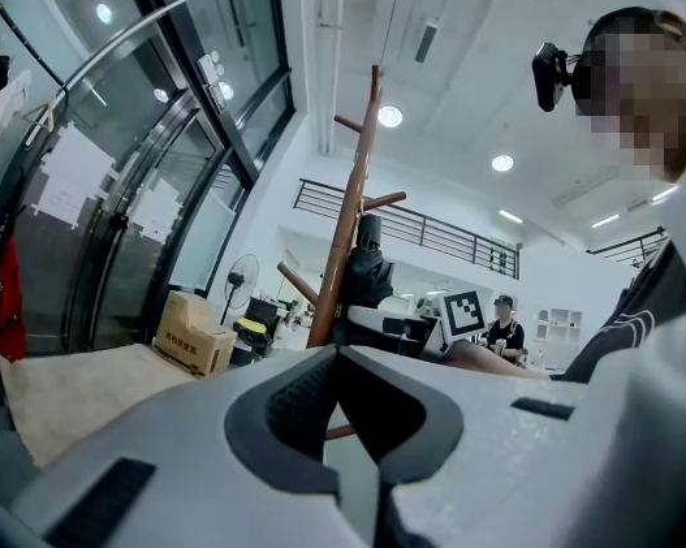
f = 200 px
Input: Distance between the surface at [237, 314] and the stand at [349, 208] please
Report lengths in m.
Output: In the real scene, the surface at [237, 314] and the stand at [349, 208] are separated by 2.69 m, point to point.
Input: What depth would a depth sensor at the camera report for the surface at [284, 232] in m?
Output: The estimated depth of the surface at [284, 232] from the camera is 3.98 m.
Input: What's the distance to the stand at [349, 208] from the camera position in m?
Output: The distance between the camera and the stand at [349, 208] comes out to 0.30 m.
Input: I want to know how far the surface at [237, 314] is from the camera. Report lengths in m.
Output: In camera coordinates, the surface at [237, 314] has a depth of 2.47 m.
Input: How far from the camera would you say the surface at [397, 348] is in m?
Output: Judging by eye, the surface at [397, 348] is 0.25 m from the camera.
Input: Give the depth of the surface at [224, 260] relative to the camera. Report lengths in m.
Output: Along the camera's viewing axis, the surface at [224, 260] is 2.48 m out.
